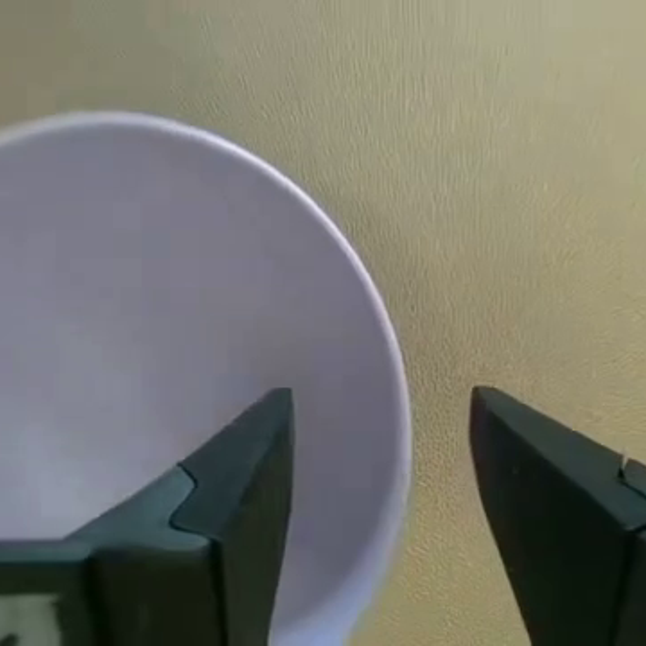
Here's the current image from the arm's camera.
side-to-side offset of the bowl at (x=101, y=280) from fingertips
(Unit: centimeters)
8.5cm to the left.
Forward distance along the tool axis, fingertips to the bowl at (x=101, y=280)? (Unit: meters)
Roughly 0.078m.
